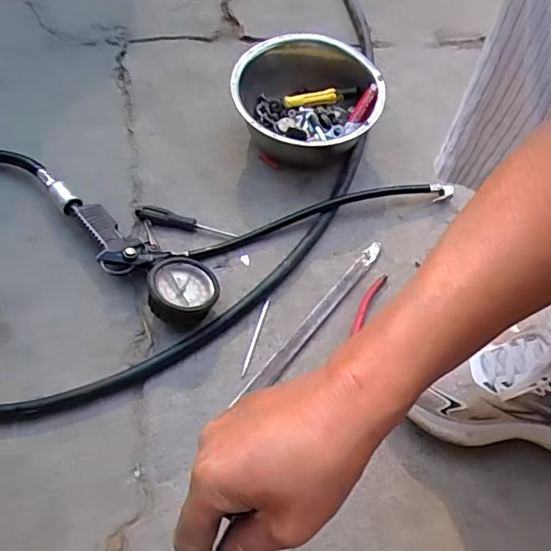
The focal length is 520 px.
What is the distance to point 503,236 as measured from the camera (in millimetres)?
262

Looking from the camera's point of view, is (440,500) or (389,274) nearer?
(440,500)

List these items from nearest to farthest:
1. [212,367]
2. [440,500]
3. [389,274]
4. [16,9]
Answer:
1. [440,500]
2. [212,367]
3. [389,274]
4. [16,9]

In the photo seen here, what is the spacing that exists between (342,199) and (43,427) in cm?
40.5

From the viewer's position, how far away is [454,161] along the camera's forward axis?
438 mm

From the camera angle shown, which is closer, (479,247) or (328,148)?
(479,247)

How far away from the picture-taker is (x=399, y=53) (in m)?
0.788

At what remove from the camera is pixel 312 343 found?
55.9 centimetres

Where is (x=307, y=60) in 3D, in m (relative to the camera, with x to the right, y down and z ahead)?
(0.042, -0.285, 0.693)

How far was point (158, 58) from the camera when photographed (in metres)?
0.739

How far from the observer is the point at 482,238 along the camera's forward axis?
0.267m

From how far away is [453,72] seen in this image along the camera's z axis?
79.0cm

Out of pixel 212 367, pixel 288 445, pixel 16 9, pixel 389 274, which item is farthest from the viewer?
pixel 16 9

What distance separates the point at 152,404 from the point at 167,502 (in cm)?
9.3

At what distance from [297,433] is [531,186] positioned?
0.554 ft

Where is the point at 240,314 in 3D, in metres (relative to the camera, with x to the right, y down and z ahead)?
(-0.038, 0.043, 0.568)

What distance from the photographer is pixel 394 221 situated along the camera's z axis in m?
0.641

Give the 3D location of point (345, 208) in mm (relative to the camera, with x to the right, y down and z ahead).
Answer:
(85, -81, 632)

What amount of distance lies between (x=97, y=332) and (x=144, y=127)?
0.931 feet

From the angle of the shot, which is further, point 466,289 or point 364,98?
point 364,98

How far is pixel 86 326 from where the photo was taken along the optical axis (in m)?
0.567

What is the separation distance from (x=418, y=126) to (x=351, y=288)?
0.273m

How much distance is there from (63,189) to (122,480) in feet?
1.062
